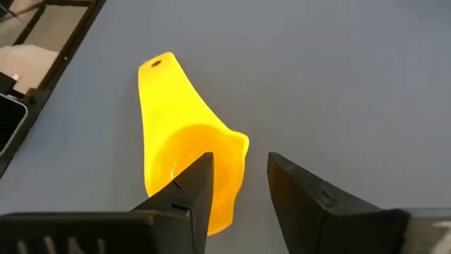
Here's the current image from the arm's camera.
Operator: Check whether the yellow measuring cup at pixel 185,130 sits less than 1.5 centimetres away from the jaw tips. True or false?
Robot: false
